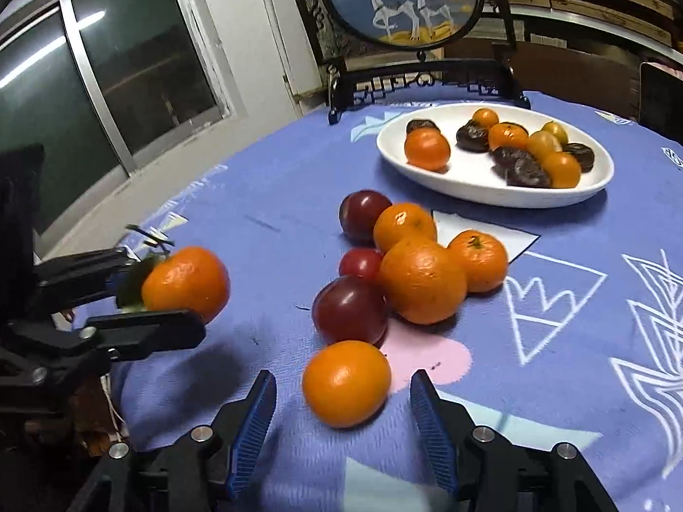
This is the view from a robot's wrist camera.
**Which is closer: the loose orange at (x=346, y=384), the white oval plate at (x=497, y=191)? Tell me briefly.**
The loose orange is closest.

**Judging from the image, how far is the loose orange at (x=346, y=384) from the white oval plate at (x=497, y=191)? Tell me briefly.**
About 6.6 in, straight-line.

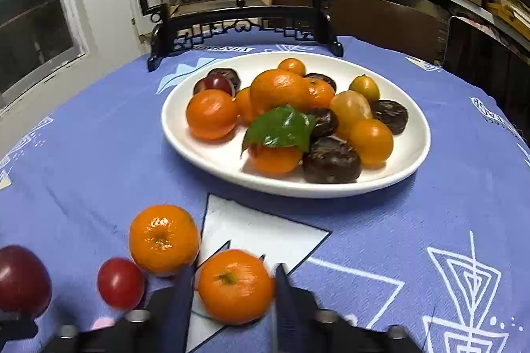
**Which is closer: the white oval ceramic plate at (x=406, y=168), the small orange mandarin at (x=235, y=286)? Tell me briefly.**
The small orange mandarin is closest.

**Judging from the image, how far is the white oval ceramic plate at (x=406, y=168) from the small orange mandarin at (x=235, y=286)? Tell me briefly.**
About 5.2 in, straight-line.

